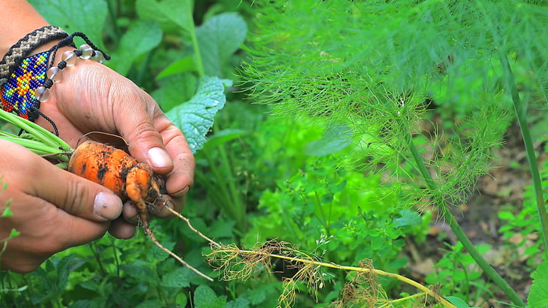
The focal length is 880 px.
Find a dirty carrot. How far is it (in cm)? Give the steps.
Position in the image: (123, 181)
Edges: (82, 142), (212, 279)
Span in the image = sqrt((212 - 82)**2 + (279 - 142)**2) = 189 px
True span ~ 12.5 cm
Distance from the camera = focal length * true span / span in the image = 880 * 12.5 / 189 = 58.2 cm
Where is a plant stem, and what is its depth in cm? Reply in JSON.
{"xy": [417, 286], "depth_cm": 54.3}
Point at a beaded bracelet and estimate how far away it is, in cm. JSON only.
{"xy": [37, 71], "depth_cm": 62.0}
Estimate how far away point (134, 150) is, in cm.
58.9
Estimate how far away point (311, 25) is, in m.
0.520
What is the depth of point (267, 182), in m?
0.790
